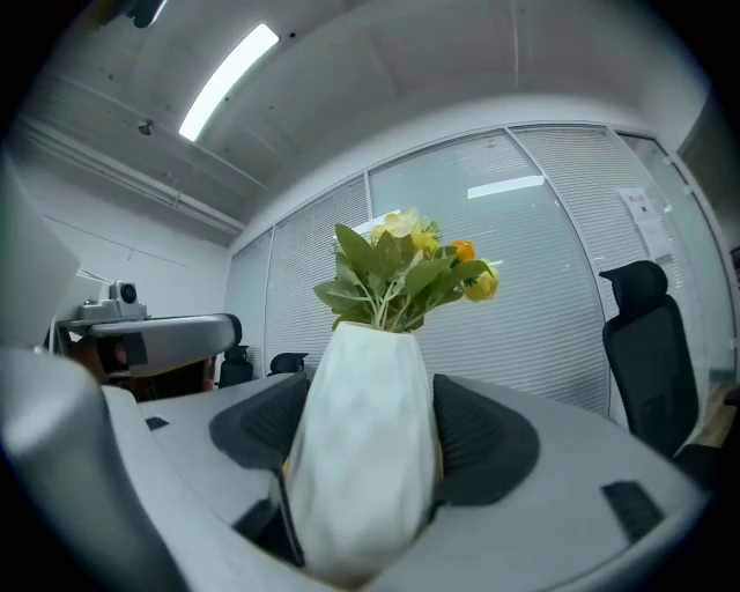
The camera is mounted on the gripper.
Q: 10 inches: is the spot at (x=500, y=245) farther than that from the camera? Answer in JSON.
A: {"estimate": true}
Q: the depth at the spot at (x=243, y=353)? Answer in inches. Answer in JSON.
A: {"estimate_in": 50.1}
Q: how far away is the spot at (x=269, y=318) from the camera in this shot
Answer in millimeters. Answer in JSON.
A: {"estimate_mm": 1297}
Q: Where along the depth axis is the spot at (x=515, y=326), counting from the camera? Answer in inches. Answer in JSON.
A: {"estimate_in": 23.5}
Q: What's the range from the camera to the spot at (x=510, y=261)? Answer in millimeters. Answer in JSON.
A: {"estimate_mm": 652}
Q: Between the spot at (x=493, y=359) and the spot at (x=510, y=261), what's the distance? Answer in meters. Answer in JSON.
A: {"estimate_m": 0.429}
